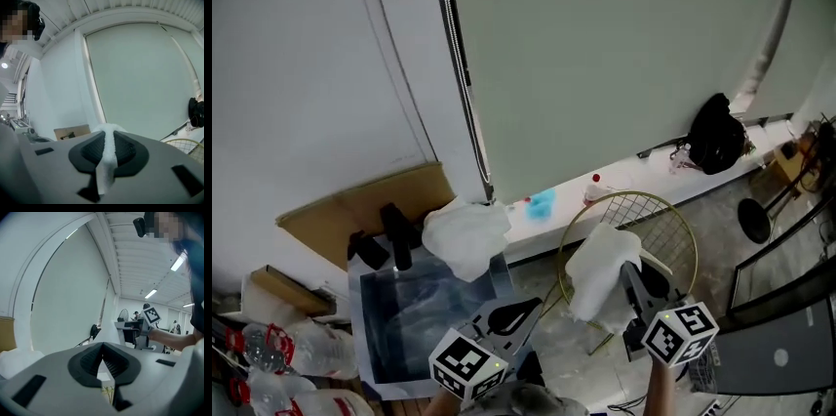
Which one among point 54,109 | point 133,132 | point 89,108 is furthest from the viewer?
point 54,109

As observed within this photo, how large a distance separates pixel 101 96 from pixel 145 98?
1.679ft

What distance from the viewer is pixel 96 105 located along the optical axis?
0.593 meters

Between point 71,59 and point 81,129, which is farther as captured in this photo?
point 71,59

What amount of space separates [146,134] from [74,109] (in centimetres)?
86.8

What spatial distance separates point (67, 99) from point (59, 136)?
0.487 m

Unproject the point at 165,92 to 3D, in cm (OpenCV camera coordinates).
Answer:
(77.3, -11.4, 51.3)

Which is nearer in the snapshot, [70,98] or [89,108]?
[89,108]

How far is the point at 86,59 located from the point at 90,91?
1.607 ft

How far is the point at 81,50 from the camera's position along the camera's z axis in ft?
2.009

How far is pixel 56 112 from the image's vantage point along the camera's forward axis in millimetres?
704

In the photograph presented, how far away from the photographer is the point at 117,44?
0.674 meters

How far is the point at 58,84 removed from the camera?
0.710 meters

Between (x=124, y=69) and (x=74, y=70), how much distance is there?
0.588 m

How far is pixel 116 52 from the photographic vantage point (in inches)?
26.68

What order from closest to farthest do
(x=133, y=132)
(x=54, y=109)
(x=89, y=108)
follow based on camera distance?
(x=89, y=108), (x=133, y=132), (x=54, y=109)

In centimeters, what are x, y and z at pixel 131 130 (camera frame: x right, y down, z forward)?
(32.4, 32.7, 61.5)

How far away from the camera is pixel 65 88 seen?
66.2cm

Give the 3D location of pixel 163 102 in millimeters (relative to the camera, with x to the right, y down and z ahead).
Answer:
(734, 13, 523)

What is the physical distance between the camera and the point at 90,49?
785 millimetres

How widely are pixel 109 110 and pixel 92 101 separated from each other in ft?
0.773

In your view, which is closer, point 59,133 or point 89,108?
point 89,108

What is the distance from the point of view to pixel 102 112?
653 millimetres
